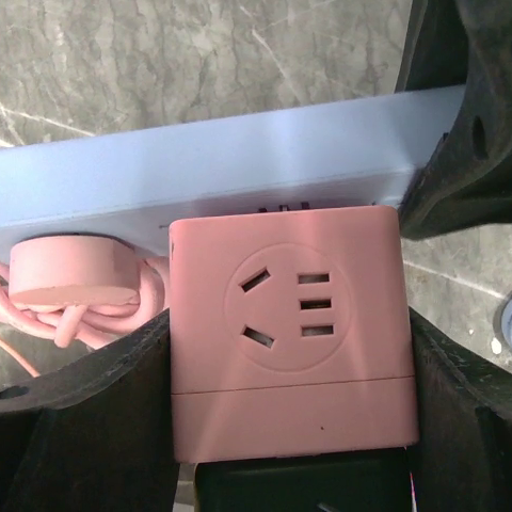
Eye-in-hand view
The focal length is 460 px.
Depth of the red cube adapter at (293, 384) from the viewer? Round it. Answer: about 11cm
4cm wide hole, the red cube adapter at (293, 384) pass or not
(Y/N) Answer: N
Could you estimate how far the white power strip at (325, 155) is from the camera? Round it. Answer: about 13cm
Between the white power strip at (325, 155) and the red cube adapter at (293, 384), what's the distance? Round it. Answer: about 6cm
